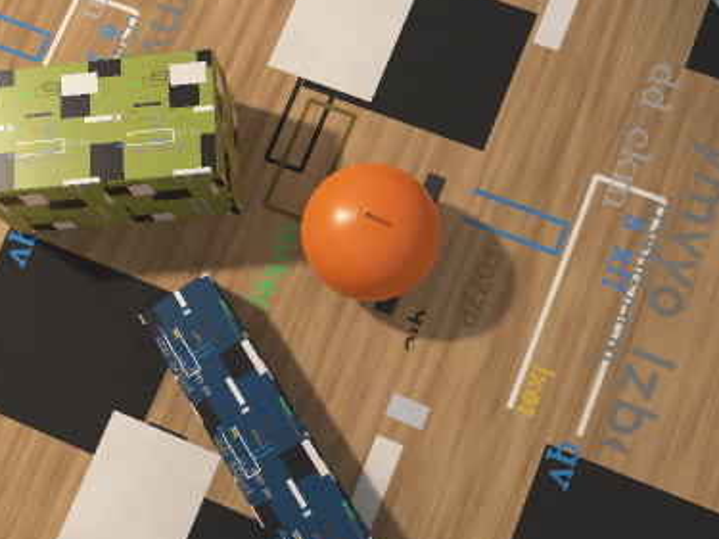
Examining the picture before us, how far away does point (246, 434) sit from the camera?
0.58 metres

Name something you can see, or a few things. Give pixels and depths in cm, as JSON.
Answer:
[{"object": "box", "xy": [104, 142], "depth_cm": 57.4}]

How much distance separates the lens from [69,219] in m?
0.63

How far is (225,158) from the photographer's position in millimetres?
595

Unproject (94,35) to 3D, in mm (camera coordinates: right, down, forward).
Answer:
(-154, -136, 672)

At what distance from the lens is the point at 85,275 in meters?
0.64

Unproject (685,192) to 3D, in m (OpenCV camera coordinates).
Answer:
(0.173, -0.041, 0.636)

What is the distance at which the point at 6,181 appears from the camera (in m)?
0.57

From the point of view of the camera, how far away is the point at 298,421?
583mm

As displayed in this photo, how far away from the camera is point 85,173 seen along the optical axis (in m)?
0.57

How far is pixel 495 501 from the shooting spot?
1.990 ft
